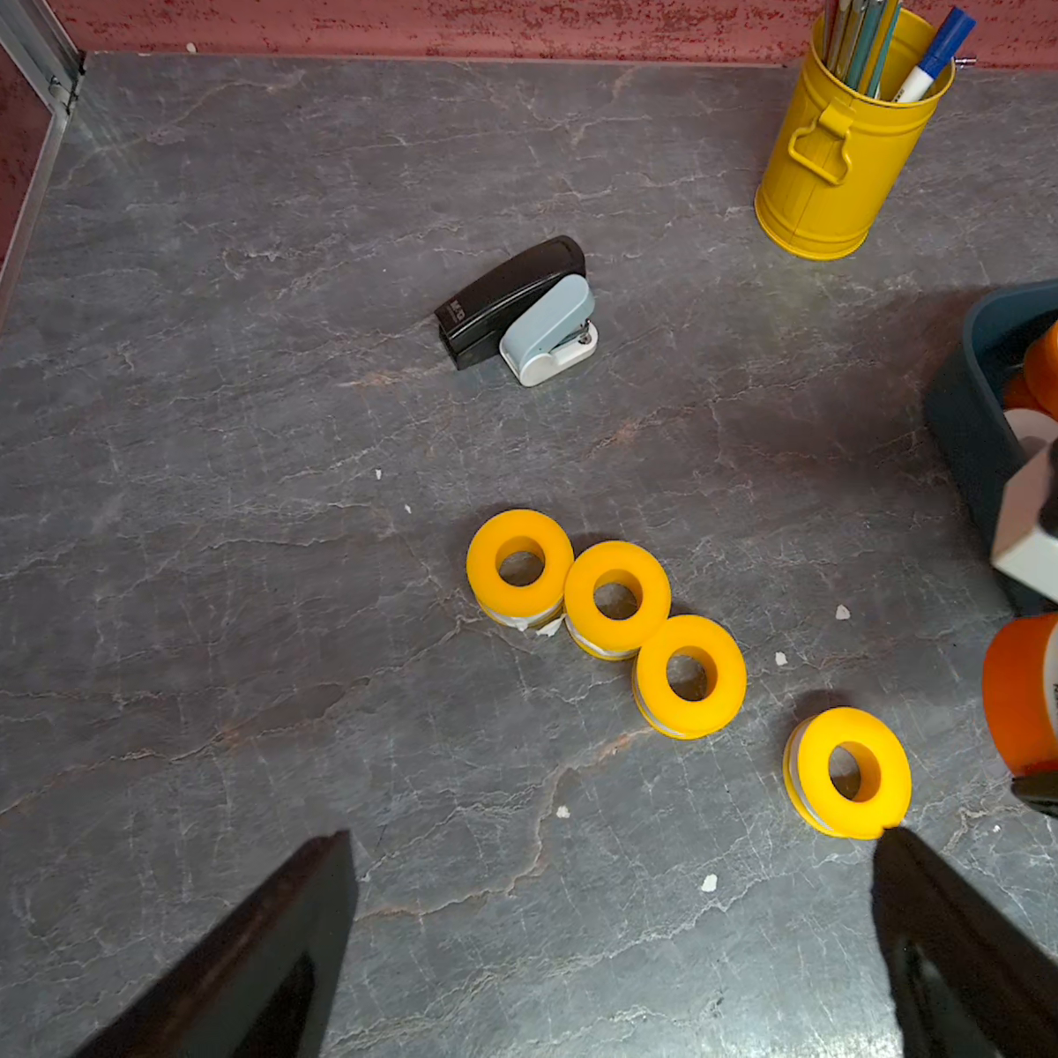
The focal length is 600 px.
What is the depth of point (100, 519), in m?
0.336
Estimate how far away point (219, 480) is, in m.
0.351
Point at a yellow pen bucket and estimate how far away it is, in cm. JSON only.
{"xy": [847, 137], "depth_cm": 36.7}
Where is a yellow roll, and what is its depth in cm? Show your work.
Pixel: (695, 637)
Endpoints: (647, 721), (731, 637)
Apparent span = √((731 − 647)² + (721 − 637)²) = 119 px
Actual span ≈ 6.1 cm
Depth = focal length × actual span ÷ apparent span = 600 × 6.1 ÷ 119 = 30.8 cm
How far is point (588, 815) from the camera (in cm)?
30.2
